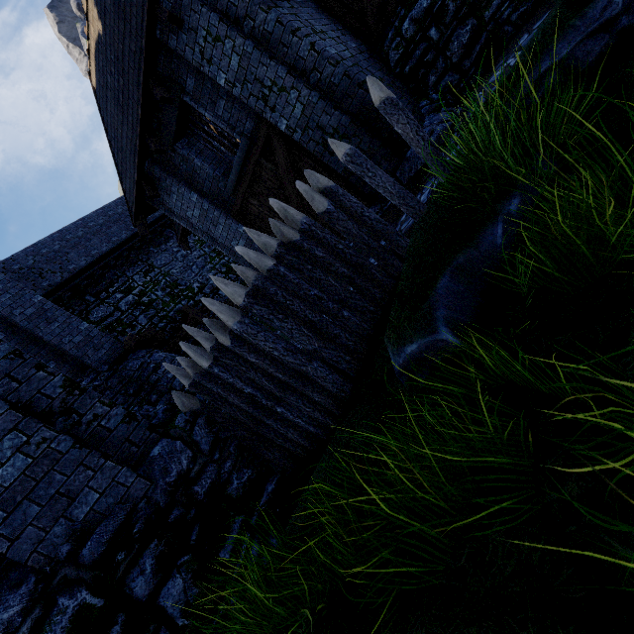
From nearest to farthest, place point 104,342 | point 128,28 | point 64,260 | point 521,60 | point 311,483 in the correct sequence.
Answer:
point 311,483, point 521,60, point 128,28, point 104,342, point 64,260

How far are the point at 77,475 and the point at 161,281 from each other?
58.4ft

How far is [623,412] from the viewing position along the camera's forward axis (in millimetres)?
1227

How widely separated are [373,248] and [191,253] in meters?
19.8

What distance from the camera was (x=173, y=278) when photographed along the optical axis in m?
19.8

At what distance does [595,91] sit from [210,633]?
240 inches

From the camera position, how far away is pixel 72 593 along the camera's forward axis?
2.80m

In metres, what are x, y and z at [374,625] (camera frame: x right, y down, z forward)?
(0.31, 1.65, 1.70)

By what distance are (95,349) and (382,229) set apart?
943 centimetres

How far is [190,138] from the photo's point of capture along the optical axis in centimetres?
812

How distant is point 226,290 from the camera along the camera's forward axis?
11.7 feet

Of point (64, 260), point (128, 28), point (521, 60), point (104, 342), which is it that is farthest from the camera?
point (64, 260)

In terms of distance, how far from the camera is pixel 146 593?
296 centimetres

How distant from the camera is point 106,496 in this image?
131 inches

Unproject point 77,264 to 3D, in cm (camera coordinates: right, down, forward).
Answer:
(-1276, -283, 1691)

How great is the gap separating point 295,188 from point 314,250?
174 inches

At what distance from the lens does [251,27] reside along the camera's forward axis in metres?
5.93

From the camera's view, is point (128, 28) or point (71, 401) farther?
point (128, 28)

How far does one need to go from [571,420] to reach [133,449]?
14.0 ft

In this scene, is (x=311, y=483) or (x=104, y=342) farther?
(x=104, y=342)

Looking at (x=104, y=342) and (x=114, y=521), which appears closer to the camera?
(x=114, y=521)

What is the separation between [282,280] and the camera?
3760mm

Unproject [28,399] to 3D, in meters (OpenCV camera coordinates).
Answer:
(-3.27, 0.94, 3.59)
